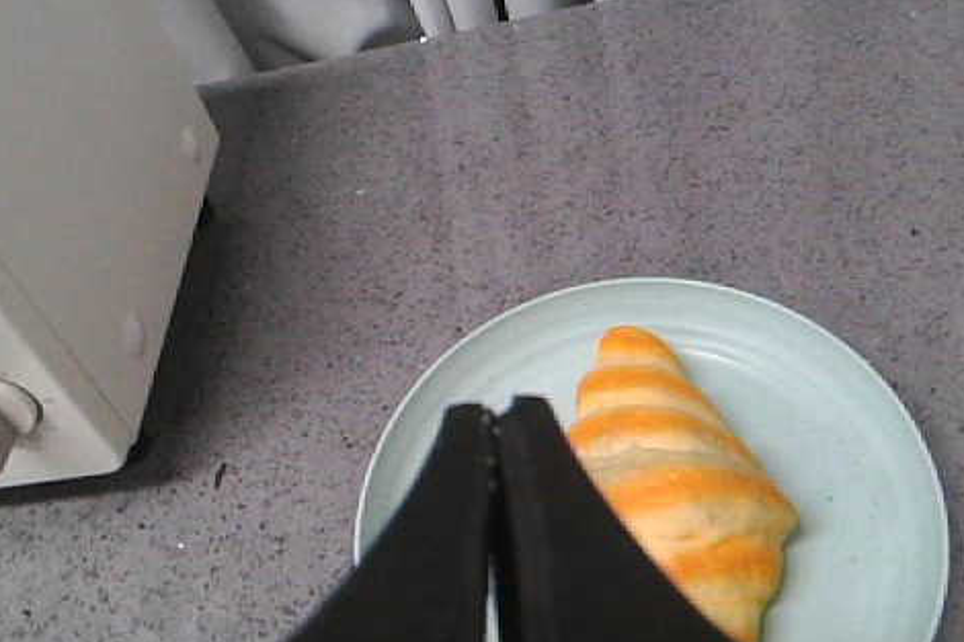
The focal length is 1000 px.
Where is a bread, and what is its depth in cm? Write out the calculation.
Position in the image: (681, 476)
Endpoints: (594, 368), (775, 598)
Span in the image = √((775 - 594)² + (598 - 368)²) = 293 px
Actual span ≈ 10.3 cm
Distance from the camera = focal length × actual span / span in the image = 1000 × 10.3 / 293 = 35.2 cm
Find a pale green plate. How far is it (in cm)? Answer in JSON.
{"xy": [852, 550], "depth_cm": 34.6}
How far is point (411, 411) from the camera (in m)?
0.396
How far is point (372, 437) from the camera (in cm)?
42.2
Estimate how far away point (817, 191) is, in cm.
47.6
